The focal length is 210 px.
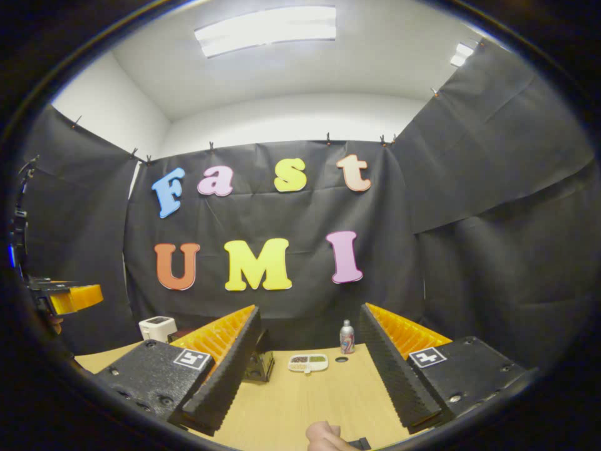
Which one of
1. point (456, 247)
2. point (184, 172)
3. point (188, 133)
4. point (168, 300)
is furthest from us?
point (188, 133)

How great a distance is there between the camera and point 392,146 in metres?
1.23

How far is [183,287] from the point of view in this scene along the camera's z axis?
947 millimetres

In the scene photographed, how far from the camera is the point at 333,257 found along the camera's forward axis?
3.324 feet

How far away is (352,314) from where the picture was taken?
93.8 cm

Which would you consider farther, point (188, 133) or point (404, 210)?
point (188, 133)

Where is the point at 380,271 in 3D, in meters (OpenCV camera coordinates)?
(0.430, 0.281, 1.002)

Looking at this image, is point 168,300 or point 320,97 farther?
point 320,97

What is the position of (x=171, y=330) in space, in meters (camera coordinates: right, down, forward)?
(-0.674, 0.606, 0.745)

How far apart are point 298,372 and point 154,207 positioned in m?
1.31

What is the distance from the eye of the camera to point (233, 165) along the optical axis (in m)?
1.18

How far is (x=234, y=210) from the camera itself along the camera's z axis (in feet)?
3.58

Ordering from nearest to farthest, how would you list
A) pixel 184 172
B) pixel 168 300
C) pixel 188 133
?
1. pixel 168 300
2. pixel 184 172
3. pixel 188 133

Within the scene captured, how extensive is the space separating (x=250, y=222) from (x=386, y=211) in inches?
30.68

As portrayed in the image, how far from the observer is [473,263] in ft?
1.99

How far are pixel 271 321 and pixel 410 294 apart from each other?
760mm

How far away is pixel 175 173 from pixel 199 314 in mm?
1013

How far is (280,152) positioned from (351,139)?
0.58 meters

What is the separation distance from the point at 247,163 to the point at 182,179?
0.46m

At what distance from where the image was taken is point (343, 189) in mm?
1132

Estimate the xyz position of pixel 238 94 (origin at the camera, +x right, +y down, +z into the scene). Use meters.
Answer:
(-0.692, -1.622, 1.692)

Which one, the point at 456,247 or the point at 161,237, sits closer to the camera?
the point at 456,247

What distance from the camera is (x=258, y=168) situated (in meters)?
1.18
